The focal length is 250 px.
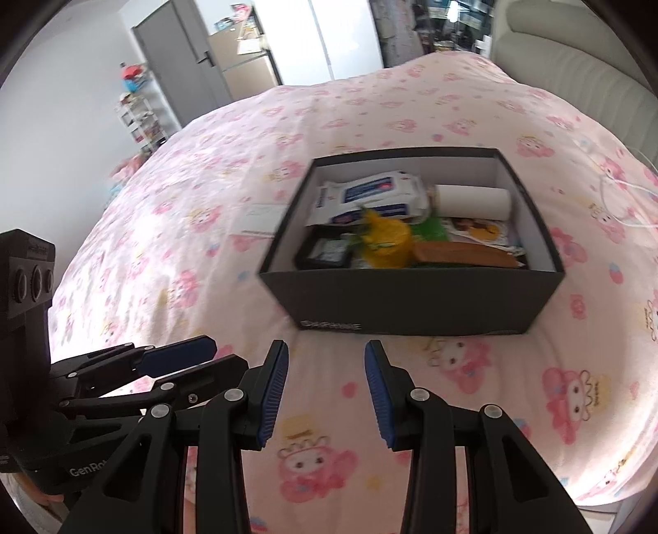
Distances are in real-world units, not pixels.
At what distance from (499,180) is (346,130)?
0.454 meters

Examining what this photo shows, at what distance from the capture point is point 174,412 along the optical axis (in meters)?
0.066

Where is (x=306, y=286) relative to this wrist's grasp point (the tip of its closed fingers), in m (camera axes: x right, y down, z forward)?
(-0.019, -0.032, 0.113)

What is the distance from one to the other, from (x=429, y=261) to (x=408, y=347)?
101 mm

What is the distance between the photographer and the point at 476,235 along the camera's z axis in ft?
0.897

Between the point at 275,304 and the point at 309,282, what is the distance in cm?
11.6

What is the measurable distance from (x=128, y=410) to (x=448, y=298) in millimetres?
241

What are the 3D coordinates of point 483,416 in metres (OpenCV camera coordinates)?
(0.050, 0.043, 0.061)

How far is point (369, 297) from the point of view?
0.234 metres

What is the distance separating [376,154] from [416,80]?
77.0 centimetres

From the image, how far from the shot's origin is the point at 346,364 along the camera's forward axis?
0.269 meters

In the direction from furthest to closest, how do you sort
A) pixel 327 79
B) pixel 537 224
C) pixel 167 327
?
pixel 327 79 > pixel 167 327 > pixel 537 224

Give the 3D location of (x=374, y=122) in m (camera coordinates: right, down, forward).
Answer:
(0.139, -0.448, 0.604)

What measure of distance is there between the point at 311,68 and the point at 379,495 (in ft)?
7.179

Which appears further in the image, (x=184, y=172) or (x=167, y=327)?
(x=184, y=172)

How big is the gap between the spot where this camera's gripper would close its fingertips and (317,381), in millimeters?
152

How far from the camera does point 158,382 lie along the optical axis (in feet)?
0.312

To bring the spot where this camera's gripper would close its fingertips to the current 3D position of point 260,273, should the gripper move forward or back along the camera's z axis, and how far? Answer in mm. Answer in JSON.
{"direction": "forward", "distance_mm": 116}

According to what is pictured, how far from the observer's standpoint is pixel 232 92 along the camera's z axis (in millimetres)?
1641

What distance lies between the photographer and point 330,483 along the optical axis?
19.0cm

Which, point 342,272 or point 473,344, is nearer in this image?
point 342,272

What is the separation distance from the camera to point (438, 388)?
0.226m

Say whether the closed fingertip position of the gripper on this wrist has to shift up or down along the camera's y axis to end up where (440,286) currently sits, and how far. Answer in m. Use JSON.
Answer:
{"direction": "up", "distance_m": 0.032}

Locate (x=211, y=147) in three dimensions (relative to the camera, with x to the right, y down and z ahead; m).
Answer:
(-0.429, -0.506, 0.795)

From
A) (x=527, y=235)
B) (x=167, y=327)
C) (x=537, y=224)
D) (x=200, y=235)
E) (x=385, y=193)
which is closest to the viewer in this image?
(x=537, y=224)

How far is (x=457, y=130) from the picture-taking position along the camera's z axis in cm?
45.4
